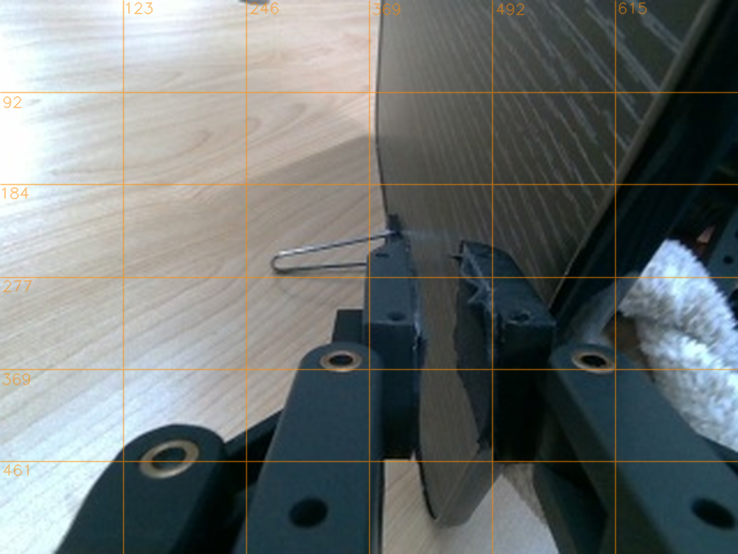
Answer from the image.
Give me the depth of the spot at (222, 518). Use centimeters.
6.1
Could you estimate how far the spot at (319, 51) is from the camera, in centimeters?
45.6
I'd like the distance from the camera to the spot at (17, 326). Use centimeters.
21.0
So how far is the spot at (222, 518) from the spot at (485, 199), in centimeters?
10.5
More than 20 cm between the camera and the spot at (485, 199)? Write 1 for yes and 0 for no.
0
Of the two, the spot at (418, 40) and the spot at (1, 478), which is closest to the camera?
spot at (1, 478)
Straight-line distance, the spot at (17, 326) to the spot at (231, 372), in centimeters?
8.8
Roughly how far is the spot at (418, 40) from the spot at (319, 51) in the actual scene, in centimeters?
24.6
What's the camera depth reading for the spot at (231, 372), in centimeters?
23.1
